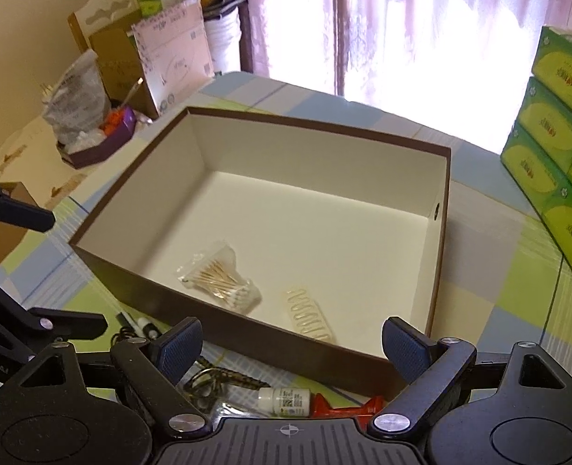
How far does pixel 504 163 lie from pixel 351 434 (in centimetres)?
54.0

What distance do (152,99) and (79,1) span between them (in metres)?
0.804

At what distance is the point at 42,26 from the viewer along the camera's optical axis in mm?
1095

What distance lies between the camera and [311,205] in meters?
0.438

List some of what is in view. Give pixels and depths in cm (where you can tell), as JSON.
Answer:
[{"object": "red packet", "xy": [341, 407], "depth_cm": 29.0}, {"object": "cream comb-like card", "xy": [308, 319], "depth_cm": 34.2}, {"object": "small white bottle", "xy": [284, 401], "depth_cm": 27.7}, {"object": "leopard-print band", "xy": [220, 377]}, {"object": "checked tablecloth", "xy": [519, 288], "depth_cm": 34.0}, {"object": "brown box", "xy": [441, 269]}]

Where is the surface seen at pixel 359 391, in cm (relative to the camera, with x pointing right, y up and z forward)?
(6.5, -14.1, 28.5)

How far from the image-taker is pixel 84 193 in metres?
0.501

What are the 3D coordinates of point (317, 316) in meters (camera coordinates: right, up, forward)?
(0.031, -0.084, 0.344)

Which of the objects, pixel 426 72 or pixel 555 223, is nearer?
pixel 555 223

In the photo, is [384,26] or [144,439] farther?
[384,26]

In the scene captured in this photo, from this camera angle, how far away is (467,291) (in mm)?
348

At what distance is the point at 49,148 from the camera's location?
1.110 m

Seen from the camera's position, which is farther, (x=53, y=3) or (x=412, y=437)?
(x=53, y=3)

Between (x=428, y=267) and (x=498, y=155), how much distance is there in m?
0.305

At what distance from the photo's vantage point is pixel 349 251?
15.53 inches

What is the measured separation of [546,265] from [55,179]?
1.268 metres

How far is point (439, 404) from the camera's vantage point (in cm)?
6.2

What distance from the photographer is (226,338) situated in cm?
29.7
